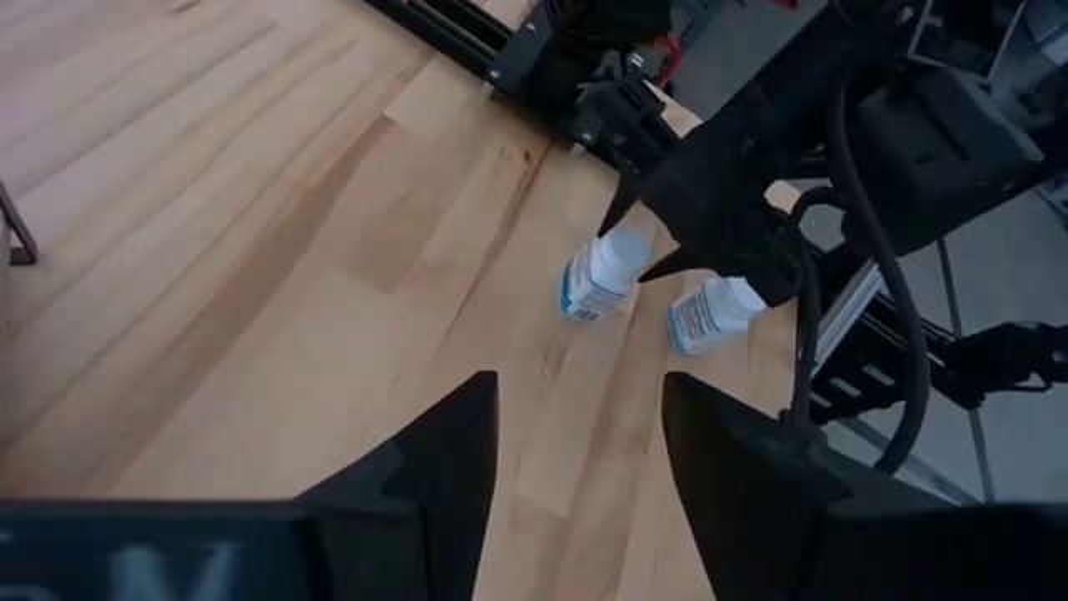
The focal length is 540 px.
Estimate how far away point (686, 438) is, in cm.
9.1
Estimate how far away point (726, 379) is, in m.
0.509
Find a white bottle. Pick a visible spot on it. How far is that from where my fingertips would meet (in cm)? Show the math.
Where the fingertips would meet: pixel (587, 400), depth ≈ 11.0 cm
White bottle: pixel (603, 272), depth ≈ 41.2 cm
Ahead = object depth - fingertip depth = 41.2 - 11.0 = 30.2 cm
Right of the fingertips ≈ 4.0 cm
Down from the fingertips ≈ -4.4 cm
Straight-line distance = sqrt(ahead^2 + right^2 + down^2) = sqrt(30.2^2 + 4.0^2 + (-4.4)^2) = 30.8 cm
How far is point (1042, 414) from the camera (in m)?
2.401
